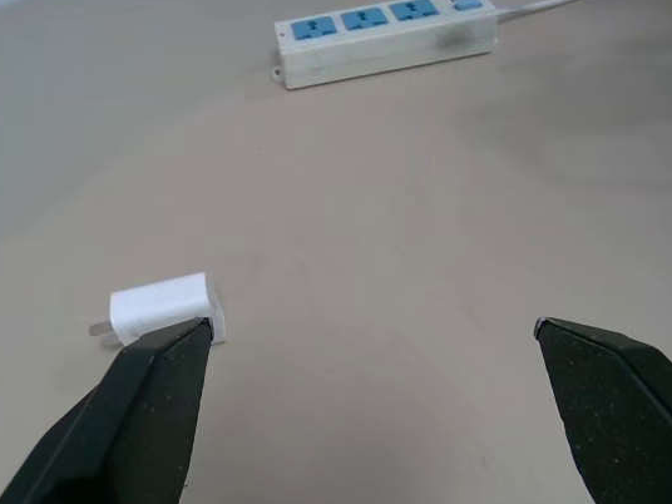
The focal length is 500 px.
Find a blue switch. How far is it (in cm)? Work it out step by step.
Location: (317, 26)
Edges: (294, 32), (334, 23)
Span in the image = √((334 − 294)² + (32 − 23)²) = 41 px
Actual span ≈ 3.2 cm
Distance = focal length × actual span ÷ span in the image = 500 × 3.2 ÷ 41 = 39.0 cm
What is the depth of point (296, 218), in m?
0.30
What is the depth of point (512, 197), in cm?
29.2
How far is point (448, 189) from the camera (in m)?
0.30
